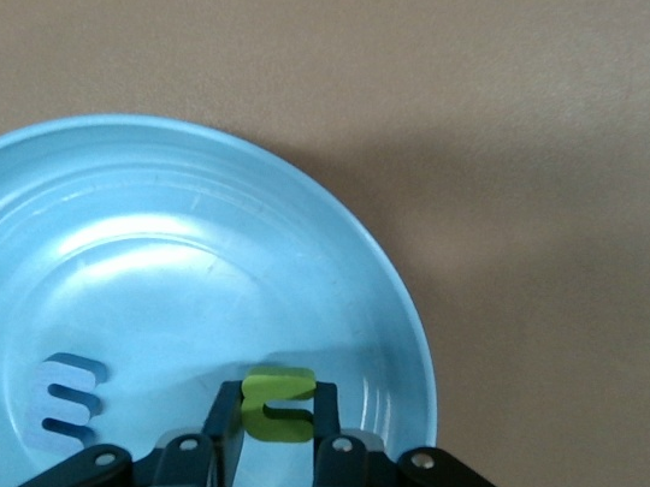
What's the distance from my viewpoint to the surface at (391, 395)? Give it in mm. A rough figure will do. 163
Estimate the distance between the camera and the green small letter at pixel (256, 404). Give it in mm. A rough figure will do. 149
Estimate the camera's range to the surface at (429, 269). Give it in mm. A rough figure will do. 172
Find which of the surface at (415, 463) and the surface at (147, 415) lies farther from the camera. surface at (147, 415)
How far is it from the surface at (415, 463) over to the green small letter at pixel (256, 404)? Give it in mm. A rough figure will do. 59
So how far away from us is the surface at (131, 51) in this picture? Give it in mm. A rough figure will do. 160
